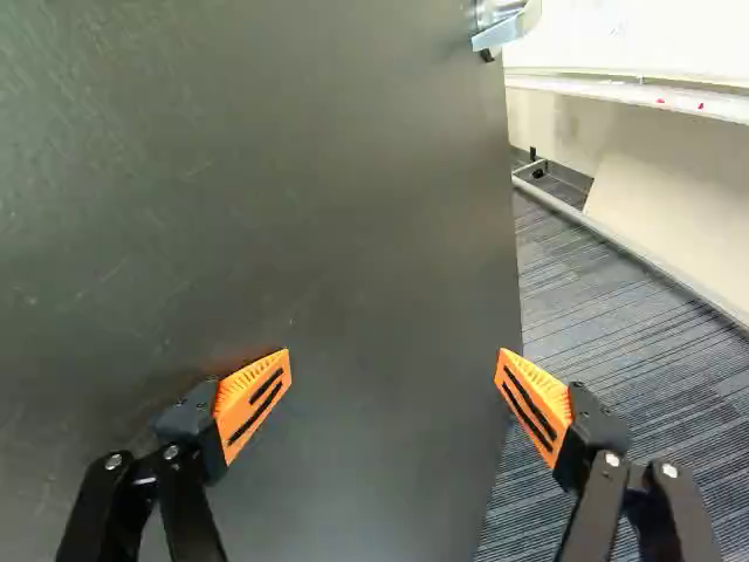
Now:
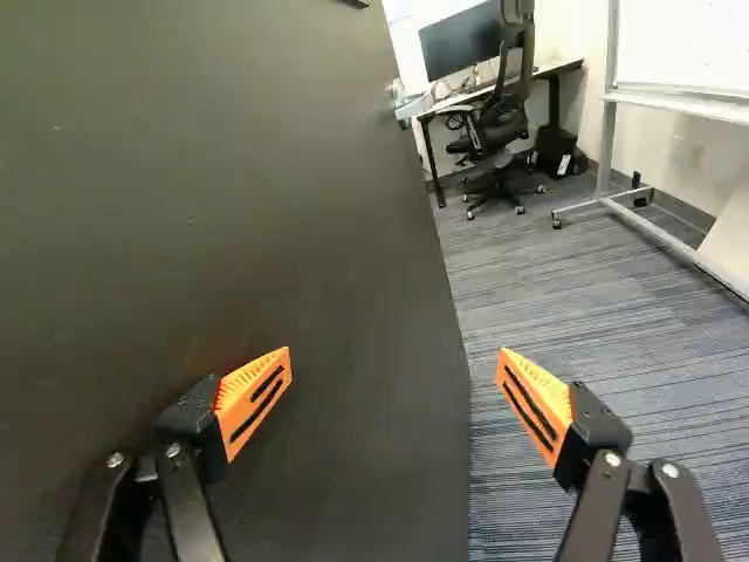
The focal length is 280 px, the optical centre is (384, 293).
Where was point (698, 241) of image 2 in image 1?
[582, 202]
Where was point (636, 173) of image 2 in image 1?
[532, 148]
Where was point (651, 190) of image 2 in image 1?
[545, 162]
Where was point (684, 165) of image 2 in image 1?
[566, 137]
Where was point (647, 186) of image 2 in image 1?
[541, 159]
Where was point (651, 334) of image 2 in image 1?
[551, 288]
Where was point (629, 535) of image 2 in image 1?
hidden
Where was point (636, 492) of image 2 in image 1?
on the gripper
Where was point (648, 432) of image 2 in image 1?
[555, 371]
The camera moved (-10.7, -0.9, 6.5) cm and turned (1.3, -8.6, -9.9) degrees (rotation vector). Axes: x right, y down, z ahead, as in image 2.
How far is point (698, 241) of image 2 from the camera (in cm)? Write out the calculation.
In image 1: (582, 202)
Lens distortion: too large to triangulate
Estimated depth ~ 129.6 cm
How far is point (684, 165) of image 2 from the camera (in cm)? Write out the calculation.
In image 1: (566, 137)
Lens distortion: too large to triangulate
Estimated depth ~ 136.3 cm
